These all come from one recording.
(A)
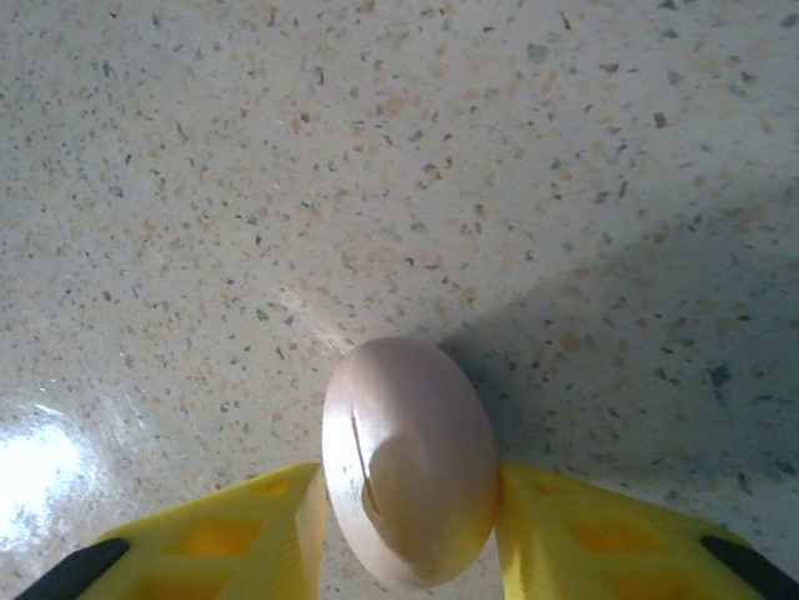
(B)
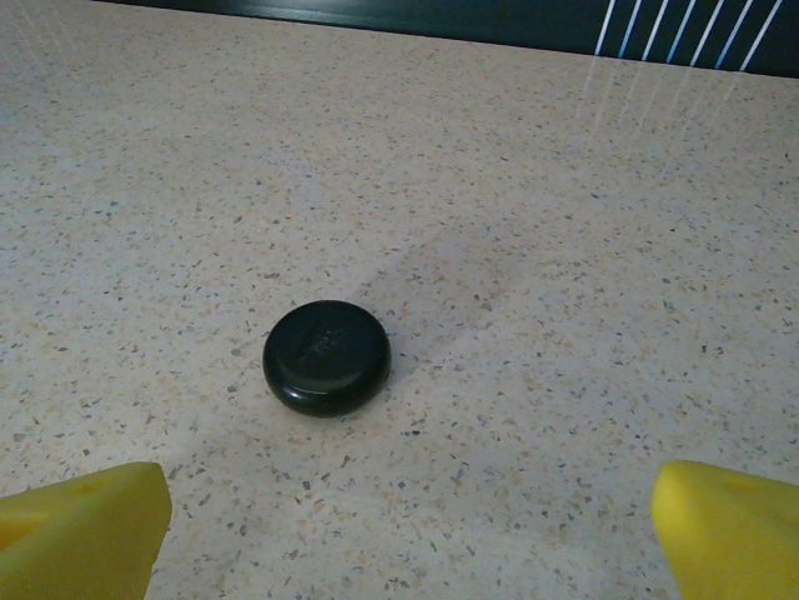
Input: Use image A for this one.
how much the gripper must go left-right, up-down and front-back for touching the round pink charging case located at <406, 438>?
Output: Left by 0.000 metres / up by 0.012 metres / back by 0.000 metres
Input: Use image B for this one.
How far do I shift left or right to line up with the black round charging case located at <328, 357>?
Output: Left by 0.029 metres
